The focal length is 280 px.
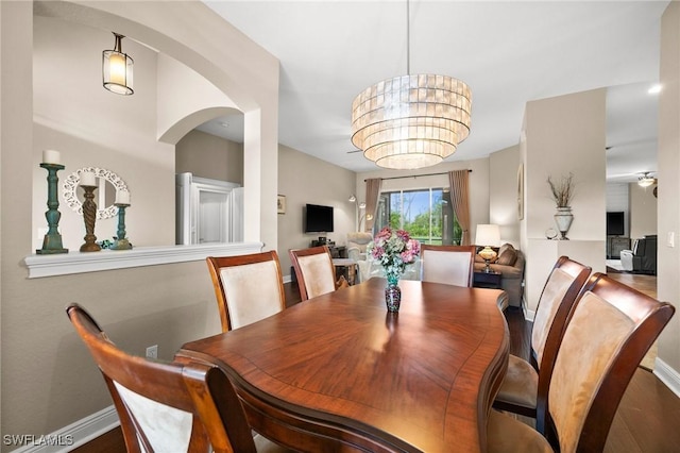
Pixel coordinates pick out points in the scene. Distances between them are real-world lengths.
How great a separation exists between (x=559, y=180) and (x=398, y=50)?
274 centimetres

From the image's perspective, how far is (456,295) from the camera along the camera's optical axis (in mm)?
1869

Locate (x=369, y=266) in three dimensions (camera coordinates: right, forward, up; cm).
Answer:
(44, 423, -60)

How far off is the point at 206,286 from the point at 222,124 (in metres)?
3.28

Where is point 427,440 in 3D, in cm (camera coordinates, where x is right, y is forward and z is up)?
(19, 61, -46)

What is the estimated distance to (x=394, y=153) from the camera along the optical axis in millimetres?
1984

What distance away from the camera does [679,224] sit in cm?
202

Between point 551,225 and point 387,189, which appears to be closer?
point 551,225

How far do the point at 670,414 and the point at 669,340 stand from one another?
582mm

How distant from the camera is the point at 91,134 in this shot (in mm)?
3010

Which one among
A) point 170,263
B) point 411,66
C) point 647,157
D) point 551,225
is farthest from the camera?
point 647,157

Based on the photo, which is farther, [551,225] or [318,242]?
[318,242]

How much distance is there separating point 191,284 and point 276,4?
88.4 inches

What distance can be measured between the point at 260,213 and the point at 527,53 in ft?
9.99

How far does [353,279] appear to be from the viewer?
18.7 ft

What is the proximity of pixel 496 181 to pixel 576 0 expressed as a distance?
4.58 metres

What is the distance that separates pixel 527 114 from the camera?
3.86 m

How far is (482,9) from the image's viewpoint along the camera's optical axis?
2.19 m

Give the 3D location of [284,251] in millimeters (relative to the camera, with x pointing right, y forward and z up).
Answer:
(-1187, 5992, -531)

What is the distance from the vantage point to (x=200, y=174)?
4.82 meters

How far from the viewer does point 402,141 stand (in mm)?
1909

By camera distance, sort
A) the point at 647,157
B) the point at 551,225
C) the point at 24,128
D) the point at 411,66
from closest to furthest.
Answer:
the point at 24,128 → the point at 411,66 → the point at 551,225 → the point at 647,157

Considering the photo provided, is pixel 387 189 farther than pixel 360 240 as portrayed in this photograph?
Yes
